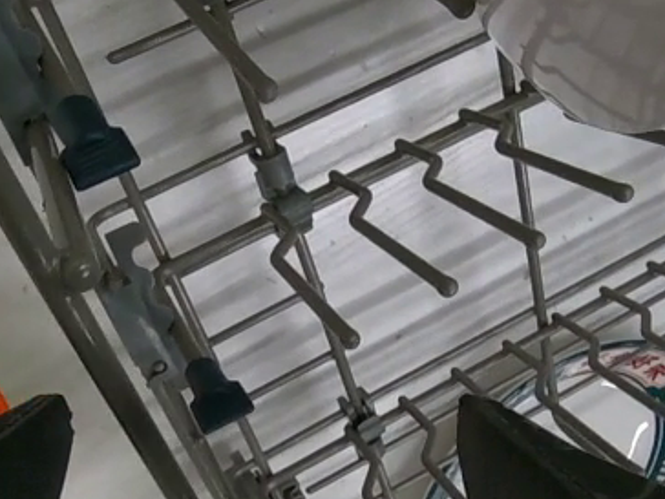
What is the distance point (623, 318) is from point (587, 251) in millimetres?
49

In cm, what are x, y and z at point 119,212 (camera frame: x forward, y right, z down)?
(25.2, -7.5, -1.3)

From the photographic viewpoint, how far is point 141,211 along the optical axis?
243 mm

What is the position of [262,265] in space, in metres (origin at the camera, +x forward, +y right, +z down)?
(0.284, -0.028, 0.007)

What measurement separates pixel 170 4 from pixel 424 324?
175mm

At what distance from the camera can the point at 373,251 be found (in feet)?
0.997

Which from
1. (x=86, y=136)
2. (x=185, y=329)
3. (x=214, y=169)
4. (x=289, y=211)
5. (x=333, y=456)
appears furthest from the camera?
(x=333, y=456)

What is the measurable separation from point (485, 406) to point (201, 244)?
0.161 m

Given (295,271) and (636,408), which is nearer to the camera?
(295,271)

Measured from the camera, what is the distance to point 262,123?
231 mm

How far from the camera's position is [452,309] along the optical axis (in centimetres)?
33.4

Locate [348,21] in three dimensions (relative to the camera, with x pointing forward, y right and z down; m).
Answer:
(0.261, 0.005, -0.079)

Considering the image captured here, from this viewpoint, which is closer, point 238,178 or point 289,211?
point 289,211

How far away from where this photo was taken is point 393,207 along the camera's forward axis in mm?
300

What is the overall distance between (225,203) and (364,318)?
3.38 inches

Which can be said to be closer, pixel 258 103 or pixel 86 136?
pixel 86 136

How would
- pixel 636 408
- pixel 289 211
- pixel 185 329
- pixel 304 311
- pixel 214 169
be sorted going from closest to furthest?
pixel 185 329 → pixel 289 211 → pixel 214 169 → pixel 304 311 → pixel 636 408

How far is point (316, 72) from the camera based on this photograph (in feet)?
0.866

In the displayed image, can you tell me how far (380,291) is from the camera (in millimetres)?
314

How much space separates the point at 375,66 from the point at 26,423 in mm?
192

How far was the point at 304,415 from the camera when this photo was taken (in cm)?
32.2

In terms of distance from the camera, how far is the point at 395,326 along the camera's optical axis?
324 millimetres

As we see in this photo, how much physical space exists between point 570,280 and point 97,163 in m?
0.283
